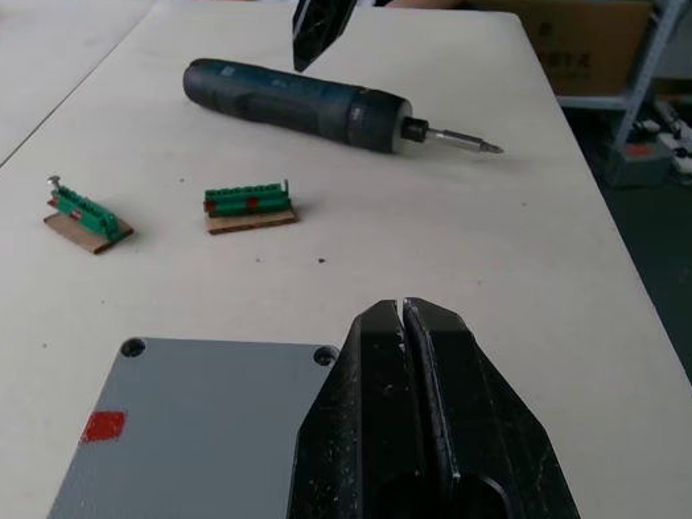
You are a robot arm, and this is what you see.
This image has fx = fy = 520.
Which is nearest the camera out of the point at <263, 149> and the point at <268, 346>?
point at <268, 346>
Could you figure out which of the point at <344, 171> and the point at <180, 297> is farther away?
point at <344, 171>
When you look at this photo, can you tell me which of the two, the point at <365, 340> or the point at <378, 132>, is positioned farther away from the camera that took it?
point at <378, 132>
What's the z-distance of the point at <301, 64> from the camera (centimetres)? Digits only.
31.7
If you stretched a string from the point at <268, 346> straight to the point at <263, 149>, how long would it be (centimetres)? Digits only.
21.9
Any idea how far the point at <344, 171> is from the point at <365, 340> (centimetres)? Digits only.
26.9
